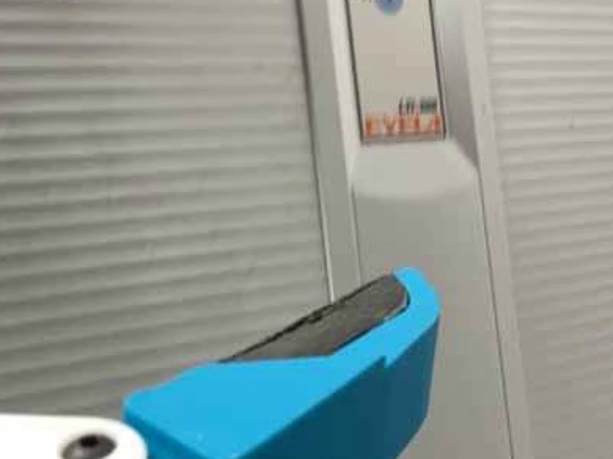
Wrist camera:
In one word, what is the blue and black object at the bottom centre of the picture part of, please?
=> Gripper
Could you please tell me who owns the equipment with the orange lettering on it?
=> I can't tell who owns it from the photo.
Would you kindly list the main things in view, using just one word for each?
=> Gripper, panels, label
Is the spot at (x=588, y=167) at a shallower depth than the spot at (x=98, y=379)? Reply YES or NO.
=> NO
